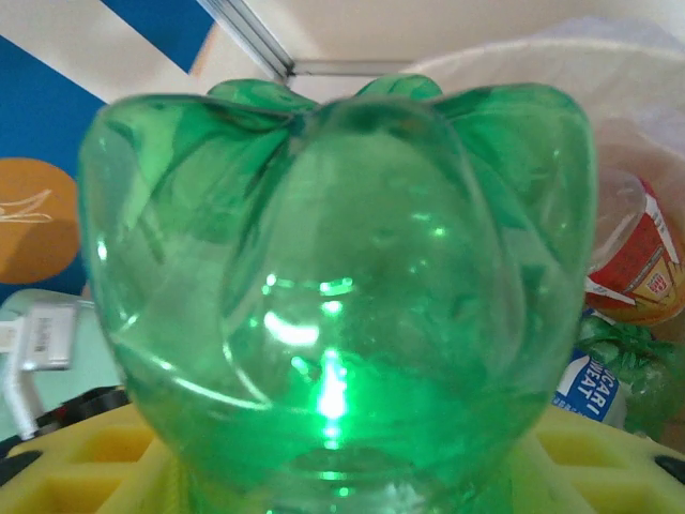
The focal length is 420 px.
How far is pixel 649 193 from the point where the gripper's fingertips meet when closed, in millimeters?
180

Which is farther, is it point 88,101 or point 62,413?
point 88,101

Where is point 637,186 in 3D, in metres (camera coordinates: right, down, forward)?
(0.137, -0.032, 0.192)

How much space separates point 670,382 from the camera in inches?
8.60

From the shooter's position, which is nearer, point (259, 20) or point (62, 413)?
point (62, 413)

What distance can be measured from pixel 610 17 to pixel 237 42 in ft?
1.76

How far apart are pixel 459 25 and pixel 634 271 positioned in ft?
1.45

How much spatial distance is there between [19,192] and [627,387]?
0.64 metres

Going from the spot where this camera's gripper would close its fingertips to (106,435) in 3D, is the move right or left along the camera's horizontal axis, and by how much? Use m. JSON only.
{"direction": "left", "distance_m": 0.041}

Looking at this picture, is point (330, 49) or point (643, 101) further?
point (330, 49)

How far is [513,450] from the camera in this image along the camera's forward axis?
65 millimetres

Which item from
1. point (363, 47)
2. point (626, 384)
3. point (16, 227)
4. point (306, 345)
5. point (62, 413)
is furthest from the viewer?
point (363, 47)

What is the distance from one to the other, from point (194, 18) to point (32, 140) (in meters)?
0.29

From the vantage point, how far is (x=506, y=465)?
0.221 feet

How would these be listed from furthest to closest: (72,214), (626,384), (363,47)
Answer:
(363,47)
(72,214)
(626,384)

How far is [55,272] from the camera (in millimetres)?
565

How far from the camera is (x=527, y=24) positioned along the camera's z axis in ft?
1.58

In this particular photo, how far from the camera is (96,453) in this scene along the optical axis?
6.8 centimetres

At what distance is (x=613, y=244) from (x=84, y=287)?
0.64m

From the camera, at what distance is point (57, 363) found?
9.68 inches

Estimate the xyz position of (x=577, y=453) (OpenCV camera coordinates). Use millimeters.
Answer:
(41, 34, 71)

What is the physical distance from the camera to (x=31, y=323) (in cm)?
24.3

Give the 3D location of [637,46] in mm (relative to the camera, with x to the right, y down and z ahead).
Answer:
(113, -80, 159)

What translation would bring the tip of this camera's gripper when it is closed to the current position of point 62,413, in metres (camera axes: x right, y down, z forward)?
(-0.164, 0.058, 0.149)

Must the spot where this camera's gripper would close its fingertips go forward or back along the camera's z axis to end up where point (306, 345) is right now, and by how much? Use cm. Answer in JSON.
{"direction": "back", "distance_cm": 3.5}

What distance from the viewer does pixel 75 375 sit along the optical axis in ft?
1.65
